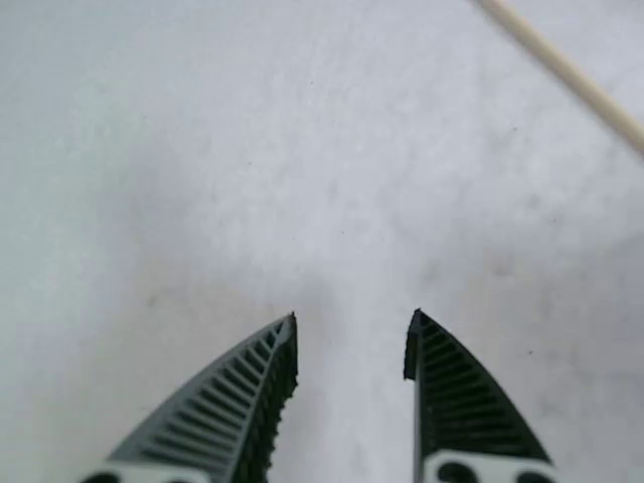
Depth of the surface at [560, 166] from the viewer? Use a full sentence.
From the viewpoint of this photo, the surface at [560, 166] is 6.9 in away.

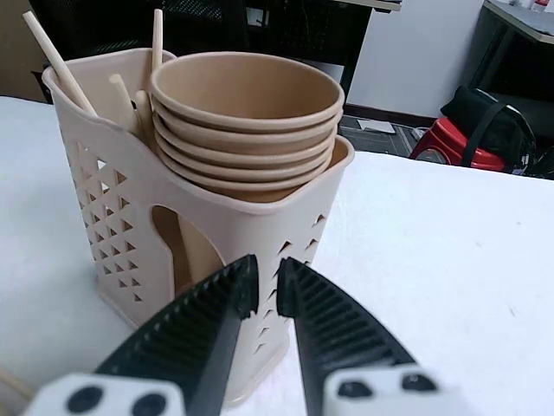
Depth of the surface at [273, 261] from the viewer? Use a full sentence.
From the viewpoint of this photo, the surface at [273, 261] is 6.3 in away.

